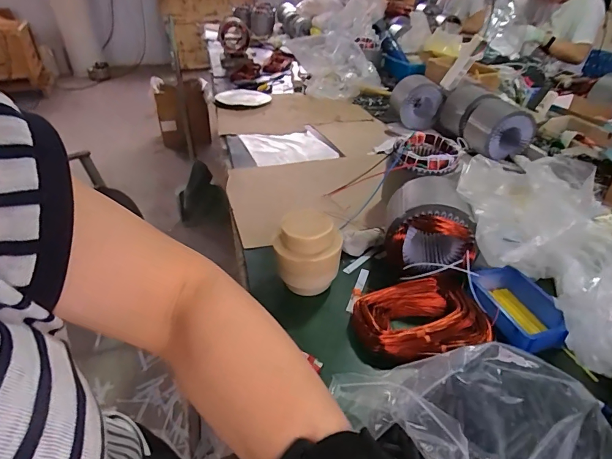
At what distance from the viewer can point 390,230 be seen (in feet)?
2.274

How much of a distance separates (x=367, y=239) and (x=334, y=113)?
0.881 metres

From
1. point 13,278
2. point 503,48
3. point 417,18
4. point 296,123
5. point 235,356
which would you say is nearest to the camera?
point 13,278

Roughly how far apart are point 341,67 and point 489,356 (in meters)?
1.700

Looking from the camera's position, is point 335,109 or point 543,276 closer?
point 543,276

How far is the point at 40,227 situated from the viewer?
7.28 inches

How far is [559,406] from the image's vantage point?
1.415 feet

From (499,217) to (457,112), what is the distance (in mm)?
741

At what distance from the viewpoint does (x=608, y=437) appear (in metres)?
0.424

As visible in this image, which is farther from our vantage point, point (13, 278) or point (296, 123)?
point (296, 123)

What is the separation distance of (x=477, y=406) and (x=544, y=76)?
1.855 metres

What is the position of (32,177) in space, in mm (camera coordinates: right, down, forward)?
(-126, -24, 184)

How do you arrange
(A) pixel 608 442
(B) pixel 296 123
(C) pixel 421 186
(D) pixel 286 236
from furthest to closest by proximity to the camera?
1. (B) pixel 296 123
2. (C) pixel 421 186
3. (D) pixel 286 236
4. (A) pixel 608 442

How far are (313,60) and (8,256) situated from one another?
77.57 inches

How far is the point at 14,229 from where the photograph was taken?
0.582ft

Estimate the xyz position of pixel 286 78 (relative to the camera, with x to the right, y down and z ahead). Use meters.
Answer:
(-0.100, -0.759, 1.998)

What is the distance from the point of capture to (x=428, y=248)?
2.464ft

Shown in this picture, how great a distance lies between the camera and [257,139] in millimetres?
1299

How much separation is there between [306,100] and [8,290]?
5.293ft

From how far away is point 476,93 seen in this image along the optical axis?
130.5 centimetres

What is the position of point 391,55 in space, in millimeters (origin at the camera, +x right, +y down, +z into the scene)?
(429, -868, 1987)

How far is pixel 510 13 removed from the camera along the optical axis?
2016 mm

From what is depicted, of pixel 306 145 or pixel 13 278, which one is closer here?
pixel 13 278
